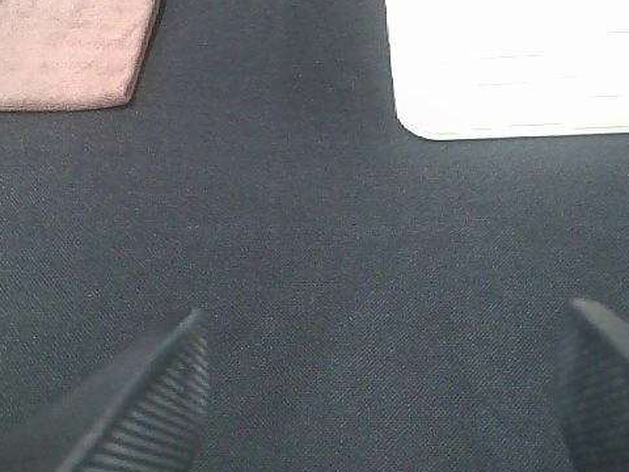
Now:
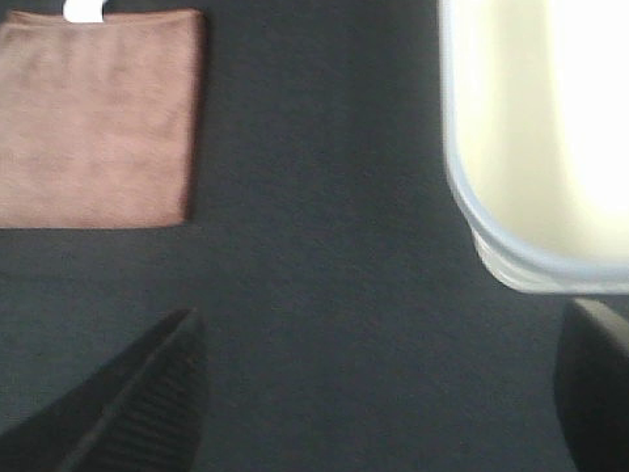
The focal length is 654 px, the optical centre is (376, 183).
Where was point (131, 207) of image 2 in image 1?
[76, 92]
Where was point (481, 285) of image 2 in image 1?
[397, 144]
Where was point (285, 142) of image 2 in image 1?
[225, 56]
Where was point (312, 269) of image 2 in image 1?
[244, 137]
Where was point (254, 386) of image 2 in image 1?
[181, 221]
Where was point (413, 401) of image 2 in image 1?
[336, 226]
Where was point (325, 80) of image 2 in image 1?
[264, 20]
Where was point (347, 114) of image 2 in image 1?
[282, 40]
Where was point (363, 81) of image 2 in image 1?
[296, 21]
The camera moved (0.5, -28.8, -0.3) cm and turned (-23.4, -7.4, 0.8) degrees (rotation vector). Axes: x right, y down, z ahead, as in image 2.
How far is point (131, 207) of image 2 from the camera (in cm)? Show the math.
In image 1: (76, 92)
Lens distortion: small
With the camera's turn undone = (76, 92) rotated by (23.4, 7.4, -0.8) degrees = (134, -197)
Shift in y = -197 - 207 = -404 px
Pixels from centre = -197 - 183 = -380 px
Depth = (focal length * move down - pixels from centre * move ahead) / shift = (654 * (-28.8) - (-380) * (-0.3)) / (-404) = (-18835.2 - 114) / (-404) = -18949.2 / (-404) = 46.9 cm
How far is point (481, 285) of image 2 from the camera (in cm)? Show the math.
In image 1: (397, 144)
Lens distortion: small
With the camera's turn undone = (397, 144) rotated by (23.4, 7.4, -0.8) degrees = (489, -152)
Shift in y = -152 - 285 = -437 px
Pixels from centre = -152 - 183 = -335 px
Depth = (focal length * move down - pixels from centre * move ahead) / shift = (654 * (-28.8) - (-335) * (-0.3)) / (-437) = (-18835.2 - 100.5) / (-437) = -18935.7 / (-437) = 43.3 cm
